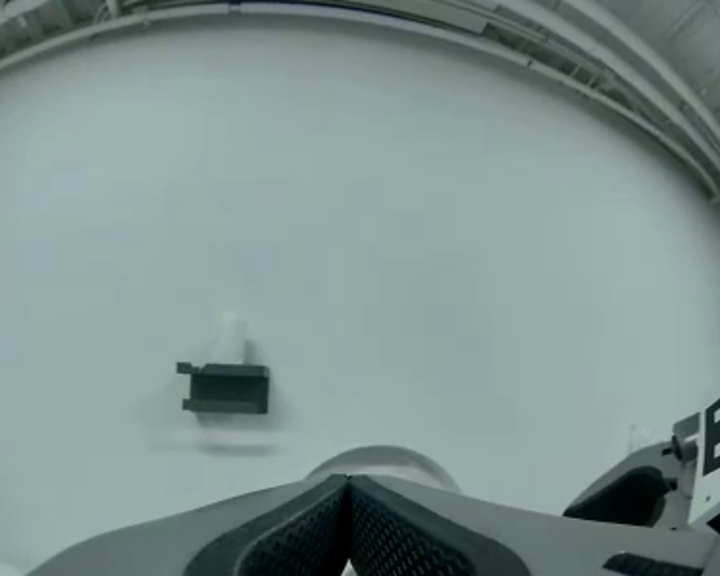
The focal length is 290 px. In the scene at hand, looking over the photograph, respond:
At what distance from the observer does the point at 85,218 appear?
1.930ft

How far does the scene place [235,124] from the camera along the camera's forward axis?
780 millimetres

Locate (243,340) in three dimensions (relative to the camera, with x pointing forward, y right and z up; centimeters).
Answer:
(52.6, -22.5, -9.7)

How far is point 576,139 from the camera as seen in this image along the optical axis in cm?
120.5

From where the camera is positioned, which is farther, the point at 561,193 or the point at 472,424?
the point at 561,193

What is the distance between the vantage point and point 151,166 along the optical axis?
2.225 ft

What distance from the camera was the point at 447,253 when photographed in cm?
76.8

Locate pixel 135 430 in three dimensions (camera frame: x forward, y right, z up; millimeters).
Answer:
(461, -472, -287)

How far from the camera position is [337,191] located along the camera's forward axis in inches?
29.94

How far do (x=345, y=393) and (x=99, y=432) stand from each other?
0.560 m

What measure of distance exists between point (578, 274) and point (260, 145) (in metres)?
1.072

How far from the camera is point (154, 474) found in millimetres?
439

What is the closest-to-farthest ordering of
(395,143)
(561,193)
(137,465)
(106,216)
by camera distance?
(137,465), (106,216), (395,143), (561,193)

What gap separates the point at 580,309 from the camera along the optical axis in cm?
82.6

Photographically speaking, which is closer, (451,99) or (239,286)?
(239,286)

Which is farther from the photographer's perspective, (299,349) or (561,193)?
(561,193)

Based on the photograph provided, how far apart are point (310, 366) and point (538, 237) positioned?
81.1cm

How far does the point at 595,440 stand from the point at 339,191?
3.442ft

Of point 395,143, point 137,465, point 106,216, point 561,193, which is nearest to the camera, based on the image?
point 137,465

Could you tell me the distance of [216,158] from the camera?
724 mm

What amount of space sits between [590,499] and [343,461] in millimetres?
316

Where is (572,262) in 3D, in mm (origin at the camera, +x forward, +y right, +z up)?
(885, 721, 104)

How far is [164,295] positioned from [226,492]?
17.71 inches
